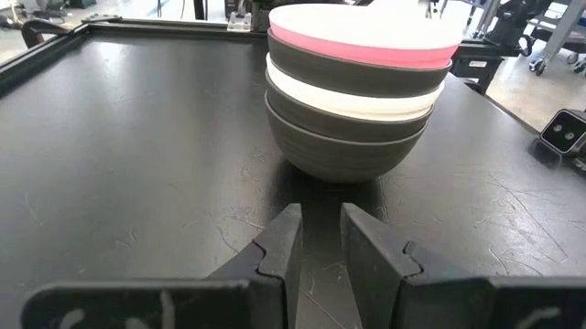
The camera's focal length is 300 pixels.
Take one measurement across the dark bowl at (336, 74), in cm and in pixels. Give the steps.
Physical span ≈ 13.1 cm
Edge pixels: (270, 55), (439, 84)
Apparent span = √((439 − 270)² + (84 − 55)²) = 171 px
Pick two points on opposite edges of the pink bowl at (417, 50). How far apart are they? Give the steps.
Physical span ≈ 13.8 cm
Edge pixels: (269, 19), (455, 50)
Apparent span = √((455 − 269)² + (50 − 19)²) = 189 px
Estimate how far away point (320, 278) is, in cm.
21.2
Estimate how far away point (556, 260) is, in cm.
24.1
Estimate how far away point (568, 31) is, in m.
3.384
